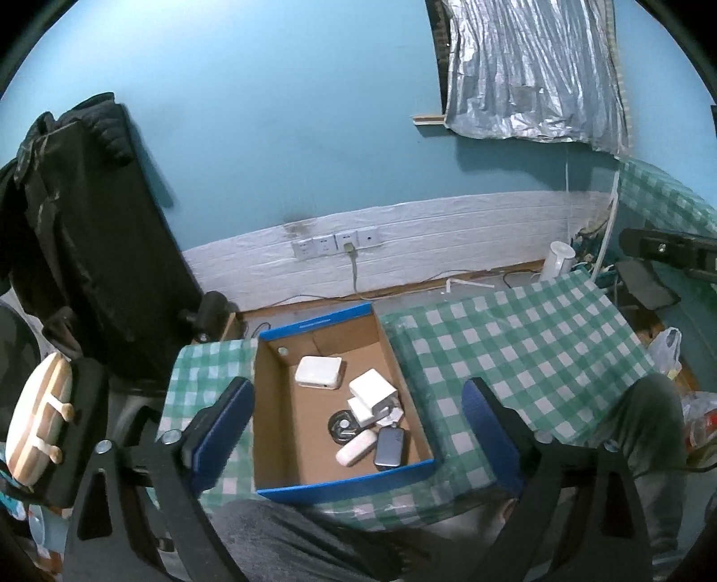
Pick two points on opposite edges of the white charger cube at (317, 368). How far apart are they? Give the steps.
Physical size ~ 6.4 cm
Edges: (317, 388), (318, 356)
Size in pixels = sqrt((318 - 317)**2 + (388 - 356)**2) = 32 px
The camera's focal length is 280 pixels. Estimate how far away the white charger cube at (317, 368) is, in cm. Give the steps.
Distance = focal length * physical size / size in pixels = 280 * 6.4 / 32 = 56.0 cm
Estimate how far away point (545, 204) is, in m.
0.990
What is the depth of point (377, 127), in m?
0.792
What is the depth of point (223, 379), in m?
0.568
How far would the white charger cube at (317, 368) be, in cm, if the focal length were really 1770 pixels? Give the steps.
Distance = focal length * physical size / size in pixels = 1770 * 6.4 / 32 = 354.0 cm
